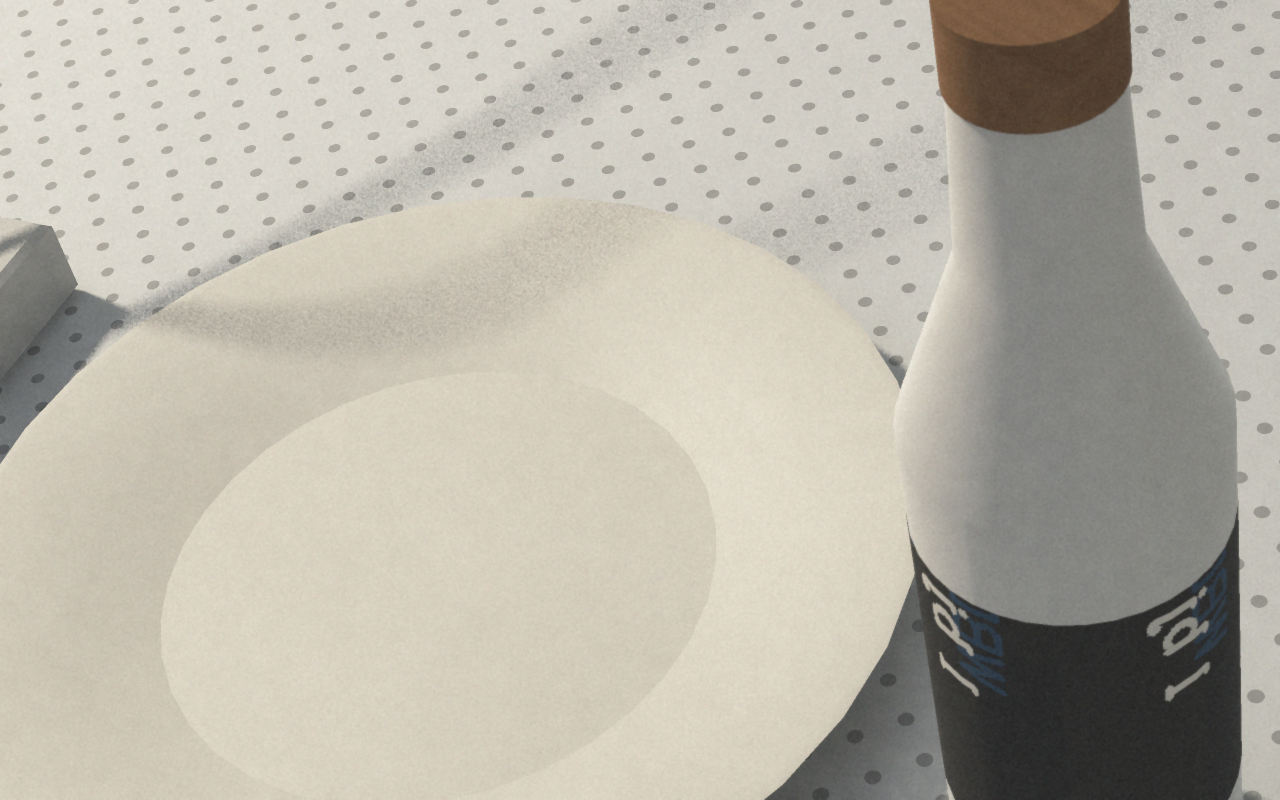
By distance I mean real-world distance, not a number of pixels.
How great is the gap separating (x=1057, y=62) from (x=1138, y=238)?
46 mm

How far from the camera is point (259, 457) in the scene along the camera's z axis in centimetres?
67.1

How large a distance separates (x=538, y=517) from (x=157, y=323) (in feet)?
0.43

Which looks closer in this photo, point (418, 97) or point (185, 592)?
point (185, 592)

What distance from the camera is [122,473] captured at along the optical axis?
665 millimetres

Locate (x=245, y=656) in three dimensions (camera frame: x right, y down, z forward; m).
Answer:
(-0.097, 0.063, 0.622)

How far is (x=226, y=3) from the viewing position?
833mm

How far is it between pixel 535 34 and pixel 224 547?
220mm

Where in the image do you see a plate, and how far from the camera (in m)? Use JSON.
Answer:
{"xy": [456, 523], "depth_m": 0.641}

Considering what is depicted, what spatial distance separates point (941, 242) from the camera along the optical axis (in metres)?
0.69

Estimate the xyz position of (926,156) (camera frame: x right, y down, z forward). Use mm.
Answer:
(81, -69, 716)

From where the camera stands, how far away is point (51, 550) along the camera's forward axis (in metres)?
0.65

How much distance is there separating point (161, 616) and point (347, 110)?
205mm

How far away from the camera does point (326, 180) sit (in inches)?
29.80

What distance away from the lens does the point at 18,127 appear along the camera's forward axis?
0.80 meters

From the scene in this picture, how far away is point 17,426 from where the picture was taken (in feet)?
2.31

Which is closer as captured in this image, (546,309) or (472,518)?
(472,518)

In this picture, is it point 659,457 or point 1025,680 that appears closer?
point 1025,680
